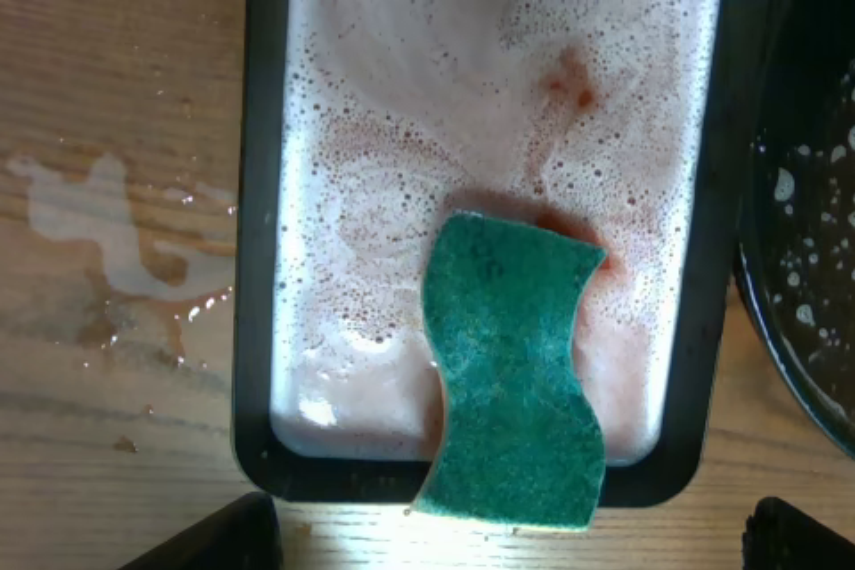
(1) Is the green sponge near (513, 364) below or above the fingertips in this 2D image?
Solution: above
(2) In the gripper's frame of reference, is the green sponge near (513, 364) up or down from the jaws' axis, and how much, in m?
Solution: 0.043 meters down
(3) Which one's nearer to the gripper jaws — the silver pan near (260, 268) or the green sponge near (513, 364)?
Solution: the green sponge
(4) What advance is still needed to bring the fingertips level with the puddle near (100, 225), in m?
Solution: around 0.150 meters
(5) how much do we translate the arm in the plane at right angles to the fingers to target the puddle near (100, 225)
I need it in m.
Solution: 0.165 meters to the left, 0.006 meters up
